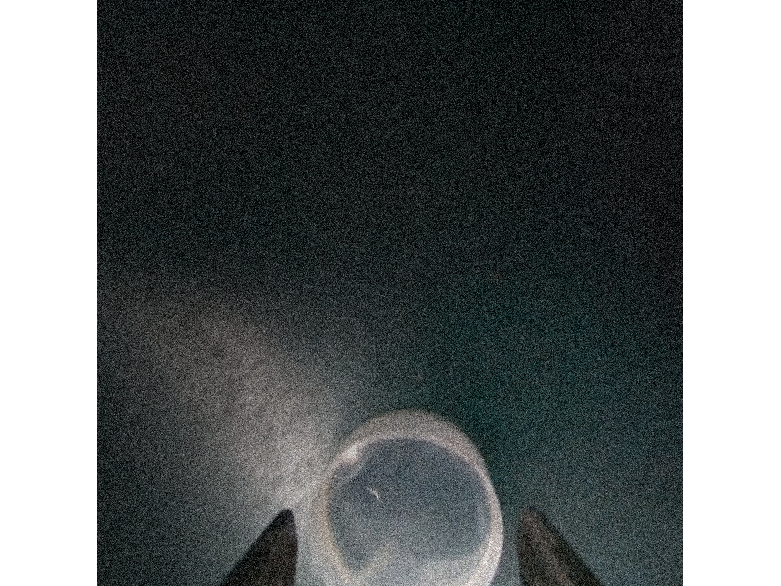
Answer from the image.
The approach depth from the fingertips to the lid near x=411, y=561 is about 9 mm.
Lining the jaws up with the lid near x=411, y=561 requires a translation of 2 mm right and 25 mm down.
